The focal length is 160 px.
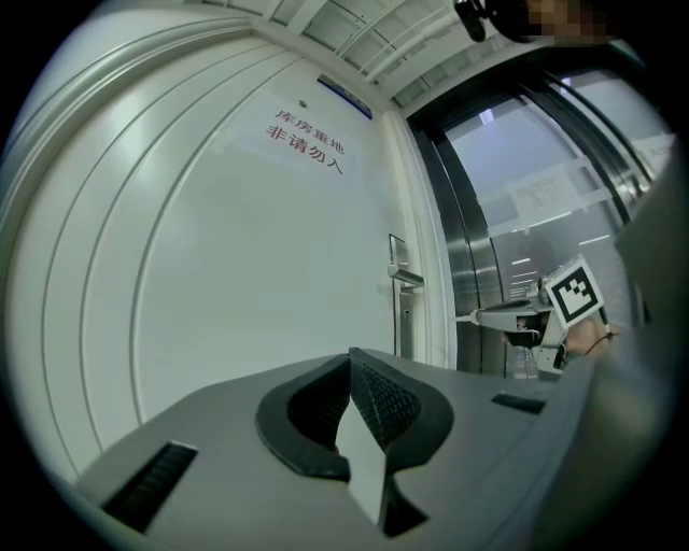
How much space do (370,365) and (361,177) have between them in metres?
0.435

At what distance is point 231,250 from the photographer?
179 mm

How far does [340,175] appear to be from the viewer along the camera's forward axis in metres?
0.340

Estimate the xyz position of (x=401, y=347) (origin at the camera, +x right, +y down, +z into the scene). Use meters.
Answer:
(0.125, 0.171, 0.344)

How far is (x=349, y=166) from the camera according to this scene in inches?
14.59

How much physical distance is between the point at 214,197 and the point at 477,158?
3.921 ft

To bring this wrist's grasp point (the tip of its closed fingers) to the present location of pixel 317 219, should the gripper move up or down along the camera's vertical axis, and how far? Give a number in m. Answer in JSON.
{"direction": "up", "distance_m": 0.149}

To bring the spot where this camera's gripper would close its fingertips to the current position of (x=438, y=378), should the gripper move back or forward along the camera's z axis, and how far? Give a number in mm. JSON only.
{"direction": "back", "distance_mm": 44}

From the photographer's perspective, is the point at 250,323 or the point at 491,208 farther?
the point at 491,208

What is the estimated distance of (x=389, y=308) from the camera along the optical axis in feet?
1.155

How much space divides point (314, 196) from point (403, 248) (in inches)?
10.82

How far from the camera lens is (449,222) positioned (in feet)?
2.230

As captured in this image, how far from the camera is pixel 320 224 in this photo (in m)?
0.277

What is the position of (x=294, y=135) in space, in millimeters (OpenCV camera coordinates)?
(-112, -297, 276)

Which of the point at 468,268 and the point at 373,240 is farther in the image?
the point at 468,268

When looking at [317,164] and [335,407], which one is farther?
[317,164]

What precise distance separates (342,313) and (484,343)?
69.9cm

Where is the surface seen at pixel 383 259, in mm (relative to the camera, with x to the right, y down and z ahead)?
(87, -31, 374)

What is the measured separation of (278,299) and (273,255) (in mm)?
62

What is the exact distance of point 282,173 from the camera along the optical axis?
24.5 cm

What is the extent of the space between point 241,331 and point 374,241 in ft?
1.011

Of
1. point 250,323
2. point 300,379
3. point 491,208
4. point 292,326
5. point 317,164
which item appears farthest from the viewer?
point 491,208

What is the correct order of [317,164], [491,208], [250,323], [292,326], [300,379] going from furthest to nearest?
[491,208], [317,164], [292,326], [250,323], [300,379]

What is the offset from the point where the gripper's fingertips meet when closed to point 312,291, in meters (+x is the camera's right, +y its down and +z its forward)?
(-0.060, -0.026, 0.133)

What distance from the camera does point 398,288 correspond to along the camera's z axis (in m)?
0.374

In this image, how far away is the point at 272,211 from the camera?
224 millimetres

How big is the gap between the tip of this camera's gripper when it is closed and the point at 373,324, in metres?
0.211
